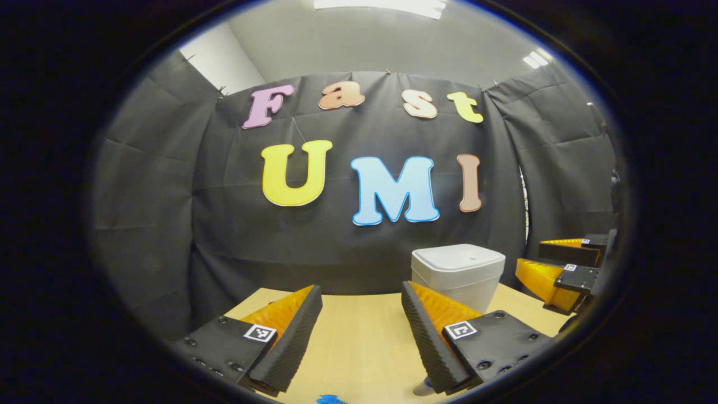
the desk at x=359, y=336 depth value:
308 mm.
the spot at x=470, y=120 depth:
602 mm.
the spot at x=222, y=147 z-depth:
593 mm.
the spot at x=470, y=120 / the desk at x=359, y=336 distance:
971 mm.
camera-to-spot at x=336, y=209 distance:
577 mm.
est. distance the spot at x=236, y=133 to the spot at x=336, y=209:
602 mm.
